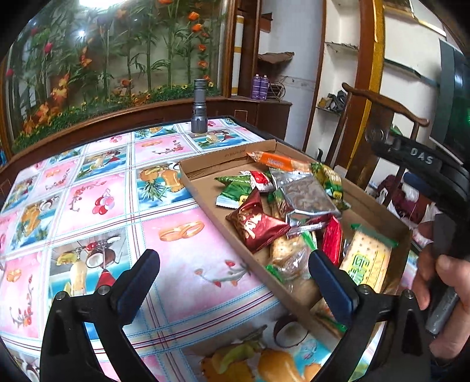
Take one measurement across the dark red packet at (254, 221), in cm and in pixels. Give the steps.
Real size ~ 4.8 cm
Endpoints: (240, 205), (272, 241)
Size in the image = sqrt((272 - 240)**2 + (241 - 205)**2) = 48 px
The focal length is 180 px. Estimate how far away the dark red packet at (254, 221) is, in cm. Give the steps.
Depth = focal length * real size / size in the image = 180 * 4.8 / 48 = 18.0 cm
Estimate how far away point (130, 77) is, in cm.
86.6
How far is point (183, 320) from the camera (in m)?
0.120
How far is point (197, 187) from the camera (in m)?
0.266
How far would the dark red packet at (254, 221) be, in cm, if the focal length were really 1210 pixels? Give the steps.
Depth = focal length * real size / size in the image = 1210 * 4.8 / 48 = 121.0 cm
